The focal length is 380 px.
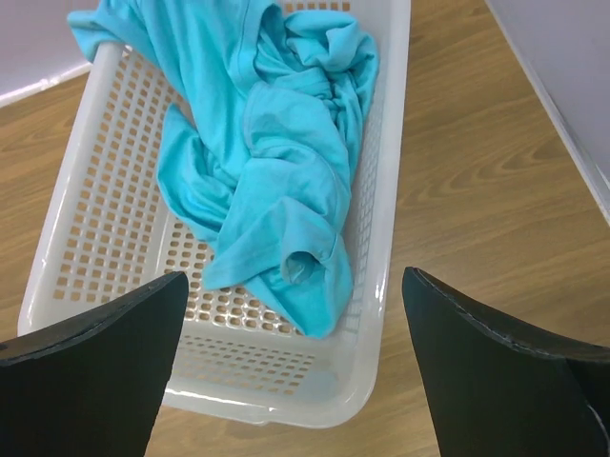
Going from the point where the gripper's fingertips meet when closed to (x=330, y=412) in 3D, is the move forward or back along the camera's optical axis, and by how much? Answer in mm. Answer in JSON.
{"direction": "forward", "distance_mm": 73}

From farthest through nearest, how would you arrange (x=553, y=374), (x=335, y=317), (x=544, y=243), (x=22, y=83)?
(x=22, y=83) > (x=544, y=243) > (x=335, y=317) > (x=553, y=374)

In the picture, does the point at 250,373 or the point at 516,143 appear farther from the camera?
the point at 516,143

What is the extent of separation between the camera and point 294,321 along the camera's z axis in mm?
310

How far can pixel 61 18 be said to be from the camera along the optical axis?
42.1 cm

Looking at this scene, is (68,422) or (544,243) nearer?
(68,422)

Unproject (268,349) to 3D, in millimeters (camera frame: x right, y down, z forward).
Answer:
(-32, 99, 313)

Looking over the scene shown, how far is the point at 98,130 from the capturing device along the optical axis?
12.74 inches

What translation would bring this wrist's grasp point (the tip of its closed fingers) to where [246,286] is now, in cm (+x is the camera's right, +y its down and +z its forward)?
(-5.0, 3.0, 19.2)

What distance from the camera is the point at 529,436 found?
0.07 metres

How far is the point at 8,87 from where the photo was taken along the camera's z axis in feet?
1.57

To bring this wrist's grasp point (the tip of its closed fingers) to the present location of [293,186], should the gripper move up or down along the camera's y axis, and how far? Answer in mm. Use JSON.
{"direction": "up", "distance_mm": 57}

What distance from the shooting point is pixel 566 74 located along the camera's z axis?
0.31 metres

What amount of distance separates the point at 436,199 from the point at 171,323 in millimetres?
280

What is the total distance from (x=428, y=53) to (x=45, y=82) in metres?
0.47

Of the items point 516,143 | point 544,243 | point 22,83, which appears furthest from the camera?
point 22,83

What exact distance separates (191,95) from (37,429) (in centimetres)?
34.7

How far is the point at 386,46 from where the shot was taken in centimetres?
30.5

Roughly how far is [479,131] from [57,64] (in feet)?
1.66

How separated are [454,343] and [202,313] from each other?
300 mm

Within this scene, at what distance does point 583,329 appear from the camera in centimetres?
29.9

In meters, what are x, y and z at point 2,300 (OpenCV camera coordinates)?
(-0.330, 0.075, 0.404)

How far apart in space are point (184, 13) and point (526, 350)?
380mm

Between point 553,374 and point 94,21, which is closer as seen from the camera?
point 553,374

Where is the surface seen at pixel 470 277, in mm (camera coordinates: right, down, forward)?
(142, 40, 325)

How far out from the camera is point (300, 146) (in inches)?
12.87

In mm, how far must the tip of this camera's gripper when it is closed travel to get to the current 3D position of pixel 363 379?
108
